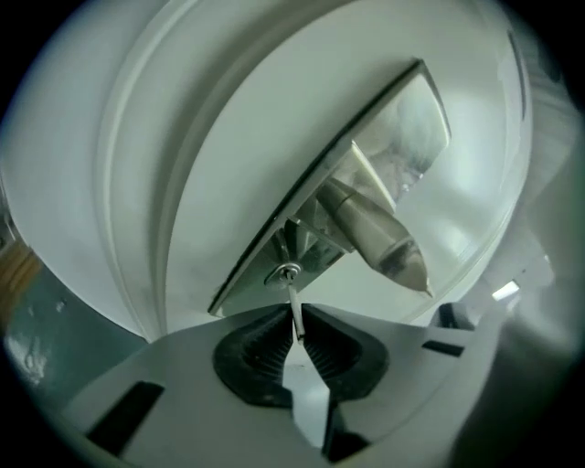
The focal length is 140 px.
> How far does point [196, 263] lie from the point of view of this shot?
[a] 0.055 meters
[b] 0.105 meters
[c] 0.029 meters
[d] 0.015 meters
[b] 0.105 meters
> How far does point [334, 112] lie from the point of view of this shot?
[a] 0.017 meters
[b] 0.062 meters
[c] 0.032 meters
[b] 0.062 meters
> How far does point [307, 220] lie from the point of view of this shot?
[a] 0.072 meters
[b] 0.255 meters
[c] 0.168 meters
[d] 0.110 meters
[d] 0.110 meters
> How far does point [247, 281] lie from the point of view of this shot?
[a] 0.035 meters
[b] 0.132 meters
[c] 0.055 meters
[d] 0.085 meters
[b] 0.132 meters
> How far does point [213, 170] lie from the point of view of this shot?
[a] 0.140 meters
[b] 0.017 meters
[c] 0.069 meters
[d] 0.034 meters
[c] 0.069 meters
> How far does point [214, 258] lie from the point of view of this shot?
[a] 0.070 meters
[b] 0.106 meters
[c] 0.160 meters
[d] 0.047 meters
[b] 0.106 meters
